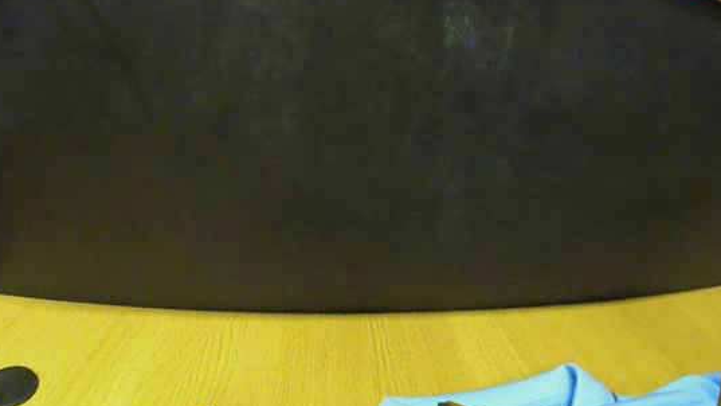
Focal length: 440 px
Operator: Tell me the distance from the viewpoint to point (623,43).
Robot: Roughly 23.7 centimeters
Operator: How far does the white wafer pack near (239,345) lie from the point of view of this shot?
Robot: I can't see the white wafer pack here.
Operator: how far between the wooden tabletop near (165,373) and point (38,203)
Robot: Roughly 17.8 centimeters
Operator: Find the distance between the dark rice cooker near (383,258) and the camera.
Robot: I can't see the dark rice cooker here.
